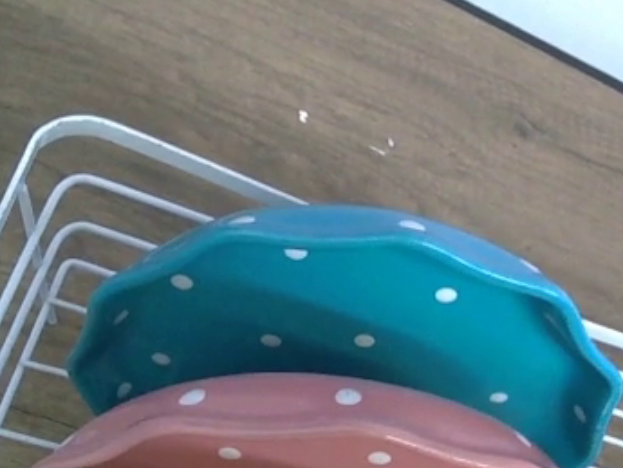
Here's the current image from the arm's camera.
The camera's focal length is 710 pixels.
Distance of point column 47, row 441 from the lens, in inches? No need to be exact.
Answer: 12 inches.
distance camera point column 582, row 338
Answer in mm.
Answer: 212 millimetres.
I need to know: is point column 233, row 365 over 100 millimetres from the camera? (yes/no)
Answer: Yes.
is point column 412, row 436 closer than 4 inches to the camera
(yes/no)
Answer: No.
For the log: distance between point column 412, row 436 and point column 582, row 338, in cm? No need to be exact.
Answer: 7 centimetres.
